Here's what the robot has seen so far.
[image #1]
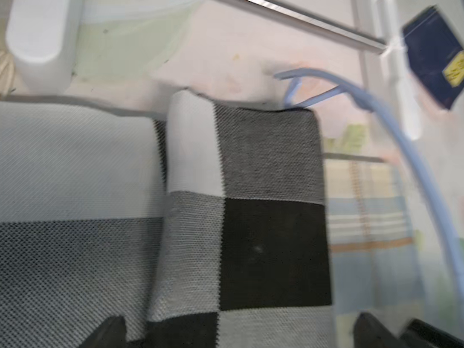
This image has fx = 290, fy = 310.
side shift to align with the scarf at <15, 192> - 5.5 in to the left
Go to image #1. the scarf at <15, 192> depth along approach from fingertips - 3.5 in
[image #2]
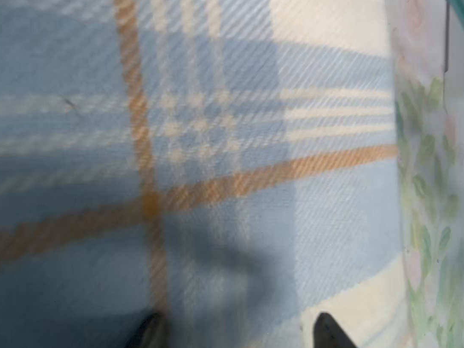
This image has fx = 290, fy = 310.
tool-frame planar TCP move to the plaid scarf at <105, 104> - 1.4 in to the left, 2.6 in up
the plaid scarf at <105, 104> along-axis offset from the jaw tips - 0.5 in
